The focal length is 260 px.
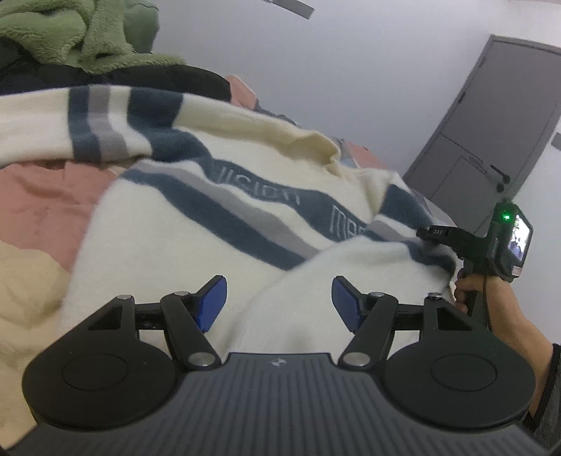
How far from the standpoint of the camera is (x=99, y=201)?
0.552 ft

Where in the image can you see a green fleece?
[70,31]

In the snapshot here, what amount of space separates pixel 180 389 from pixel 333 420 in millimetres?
34

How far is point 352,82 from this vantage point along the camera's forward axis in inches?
61.77

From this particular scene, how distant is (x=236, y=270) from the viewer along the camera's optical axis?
0.220 meters

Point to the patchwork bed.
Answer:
[38, 207]

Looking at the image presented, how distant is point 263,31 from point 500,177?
1.702 metres

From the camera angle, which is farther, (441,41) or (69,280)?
(441,41)

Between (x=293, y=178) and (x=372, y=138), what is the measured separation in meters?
1.617

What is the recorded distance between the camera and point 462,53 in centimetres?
134.1

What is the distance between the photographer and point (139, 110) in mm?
327

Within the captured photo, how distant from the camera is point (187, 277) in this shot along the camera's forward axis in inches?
7.27

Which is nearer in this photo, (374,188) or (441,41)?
(374,188)

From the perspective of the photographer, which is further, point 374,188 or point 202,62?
point 202,62

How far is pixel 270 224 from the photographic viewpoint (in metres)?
0.280

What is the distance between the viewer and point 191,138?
1.065 feet

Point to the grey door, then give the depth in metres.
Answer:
(491, 133), 1.216 metres

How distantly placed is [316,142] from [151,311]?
47.7 centimetres

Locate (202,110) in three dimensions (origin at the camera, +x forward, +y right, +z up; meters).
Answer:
(0.393, -0.128, 0.183)

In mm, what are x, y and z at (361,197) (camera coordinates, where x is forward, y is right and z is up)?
(521, 167, 49)

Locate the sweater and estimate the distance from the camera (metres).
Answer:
[217,218], 0.241 metres
